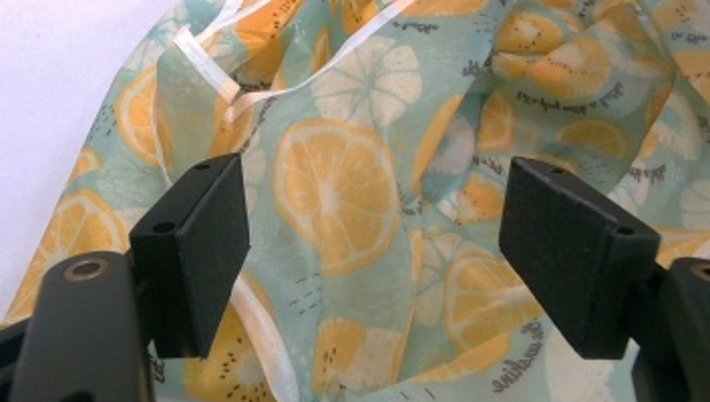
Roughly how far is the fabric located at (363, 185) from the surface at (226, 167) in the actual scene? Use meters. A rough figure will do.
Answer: 0.05 m.
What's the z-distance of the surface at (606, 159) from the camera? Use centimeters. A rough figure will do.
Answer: 22 cm.
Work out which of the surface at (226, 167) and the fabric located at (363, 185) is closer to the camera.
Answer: The surface at (226, 167).
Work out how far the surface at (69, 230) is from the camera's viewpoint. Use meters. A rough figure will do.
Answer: 0.14 m.
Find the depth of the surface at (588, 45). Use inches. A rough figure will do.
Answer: 9 in.
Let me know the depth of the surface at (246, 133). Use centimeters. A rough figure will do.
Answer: 15 cm.
